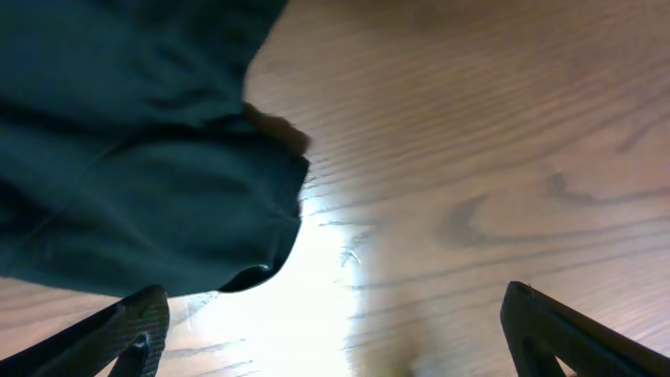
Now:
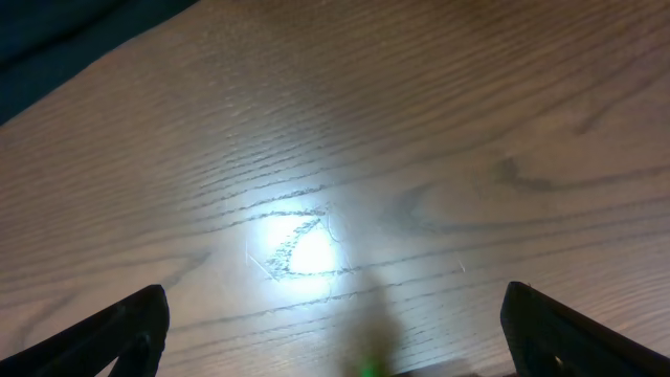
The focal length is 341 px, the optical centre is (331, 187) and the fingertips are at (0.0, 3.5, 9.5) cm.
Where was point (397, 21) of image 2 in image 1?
[474, 38]
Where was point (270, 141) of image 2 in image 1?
[338, 149]
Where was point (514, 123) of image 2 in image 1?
[566, 139]
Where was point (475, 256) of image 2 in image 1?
[517, 267]
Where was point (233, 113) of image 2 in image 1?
[308, 117]
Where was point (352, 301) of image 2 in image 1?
[397, 314]
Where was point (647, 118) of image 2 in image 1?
out of view
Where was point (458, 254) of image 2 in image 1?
[502, 266]
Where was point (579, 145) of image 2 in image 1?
[620, 162]
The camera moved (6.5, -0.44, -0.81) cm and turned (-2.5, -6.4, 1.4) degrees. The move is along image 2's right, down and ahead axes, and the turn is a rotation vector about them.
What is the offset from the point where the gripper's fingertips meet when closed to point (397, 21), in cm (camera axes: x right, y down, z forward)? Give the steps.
Match in image 1: (474, 38)
Lens distortion: small
Corrected for the turn = (474, 38) rotated by (2.5, 6.4, -1.4) degrees = (521, 7)
Parallax in x = 521 - 397 = 124 px
Pixels from centre = 521 - 331 = 190 px
Depth = (focal length × move right - pixels from centre × move ahead) / parallax = (341 × 6.5 - 190 × (-0.81)) / 124 = (2216.5 - (-153.9)) / 124 = 2370.4 / 124 = 19.1 cm
Right of the camera = (x - centre x) × depth / focal length = (397 - 331) × 19.1 / 341 = 3.7 cm
Down from the camera = (y - centre y) × depth / focal length = (21 - 187) × 19.1 / 341 = -9.3 cm
From the fingertips = (right, down, depth) - fingertips = (3.7, -9.3, 19.1) - (0.0, 3.5, 9.5) = (3.7, -12.8, 9.6) cm
Is that point where the fingertips would close? no
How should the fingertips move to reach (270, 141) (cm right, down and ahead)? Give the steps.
Match in image 1: (338, 149)
Lens distortion: small
Corrected for the turn = (338, 149) rotated by (2.5, 6.4, -1.4) degrees = (375, 133)
Parallax in x = 375 - 270 = 105 px
Pixels from centre = 375 - 331 = 44 px
Depth = (focal length × move right - pixels from centre × move ahead) / parallax = (341 × 6.5 - 44 × (-0.81)) / 105 = (2216.5 - (-35.64)) / 105 = 2252.14 / 105 = 21.4 cm
Right of the camera = (x - centre x) × depth / focal length = (270 - 331) × 21.4 / 341 = -3.8 cm
Down from the camera = (y - centre y) × depth / focal length = (141 - 187) × 21.4 / 341 = -2.9 cm
From the fingertips = (right, down, depth) - fingertips = (-3.8, -2.9, 21.4) - (0.0, 3.5, 9.5) = (-3.8, -6.4, 11.9) cm
Is that point where the fingertips would close? no
